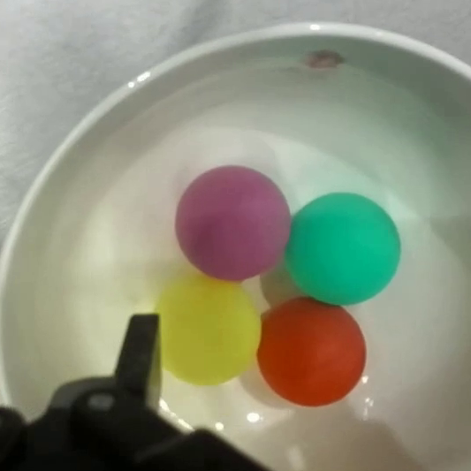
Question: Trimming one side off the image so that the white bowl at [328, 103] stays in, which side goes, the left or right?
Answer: Left

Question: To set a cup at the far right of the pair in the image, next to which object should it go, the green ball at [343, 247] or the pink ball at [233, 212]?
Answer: The green ball

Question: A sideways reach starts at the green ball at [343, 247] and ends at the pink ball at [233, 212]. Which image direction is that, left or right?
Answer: Left

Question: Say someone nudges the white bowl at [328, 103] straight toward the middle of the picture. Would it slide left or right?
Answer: Left

